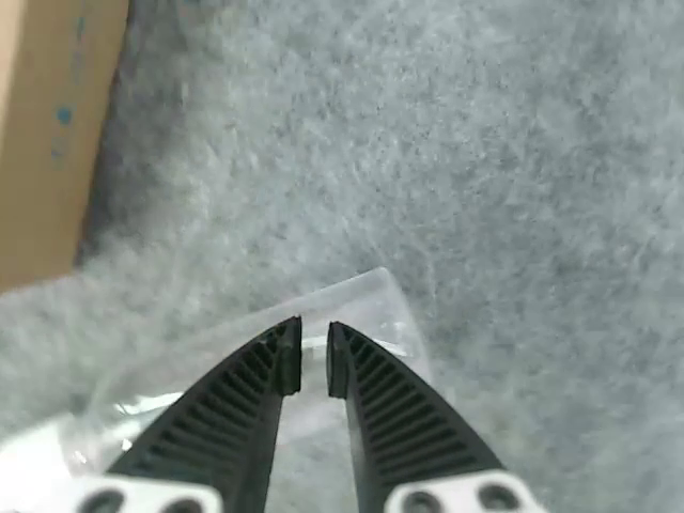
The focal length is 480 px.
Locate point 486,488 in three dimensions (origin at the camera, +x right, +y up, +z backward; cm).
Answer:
(2.1, -3.7, -7.6)

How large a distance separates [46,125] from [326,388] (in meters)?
0.115

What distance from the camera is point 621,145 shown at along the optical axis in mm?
181

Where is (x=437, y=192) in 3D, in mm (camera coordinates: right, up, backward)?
(31, 23, -173)

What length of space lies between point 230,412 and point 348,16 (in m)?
0.136

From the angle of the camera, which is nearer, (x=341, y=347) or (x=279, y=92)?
(x=341, y=347)

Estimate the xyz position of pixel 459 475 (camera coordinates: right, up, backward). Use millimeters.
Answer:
(18, -37, -82)

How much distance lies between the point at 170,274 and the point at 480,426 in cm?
12.3

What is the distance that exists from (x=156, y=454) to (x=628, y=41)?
0.664 ft

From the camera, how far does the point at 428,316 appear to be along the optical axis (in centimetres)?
17.4

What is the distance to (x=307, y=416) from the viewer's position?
6.68 inches

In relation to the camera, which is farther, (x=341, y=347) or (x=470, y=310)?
(x=470, y=310)

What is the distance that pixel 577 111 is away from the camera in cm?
17.8

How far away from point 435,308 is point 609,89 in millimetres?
104

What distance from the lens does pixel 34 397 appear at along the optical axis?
15.8 cm

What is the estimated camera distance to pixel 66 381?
159 millimetres

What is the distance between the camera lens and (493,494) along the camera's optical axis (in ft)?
0.250

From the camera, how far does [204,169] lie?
16.3 centimetres

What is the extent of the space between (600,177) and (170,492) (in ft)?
0.567

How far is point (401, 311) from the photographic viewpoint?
172mm
